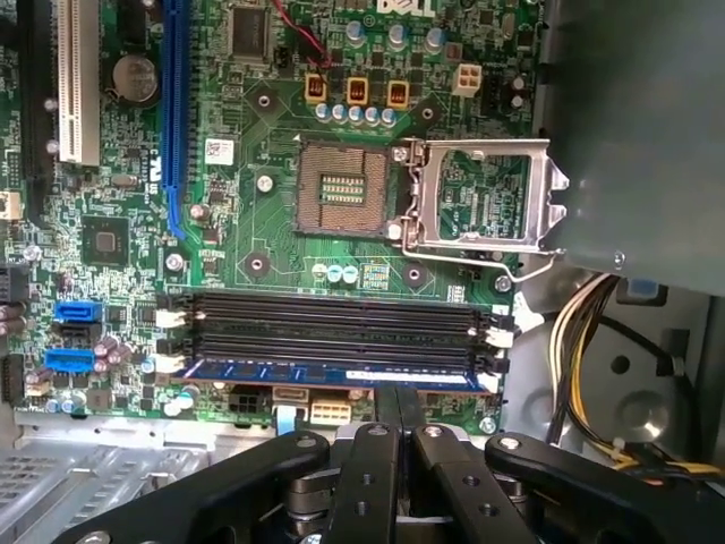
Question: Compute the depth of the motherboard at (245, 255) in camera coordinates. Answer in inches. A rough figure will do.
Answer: It's roughly 8in from the lens.

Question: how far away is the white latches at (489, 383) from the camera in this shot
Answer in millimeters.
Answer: Somewhere near 201mm.

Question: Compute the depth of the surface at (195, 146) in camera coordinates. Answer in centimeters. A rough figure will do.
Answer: About 21cm from the camera.

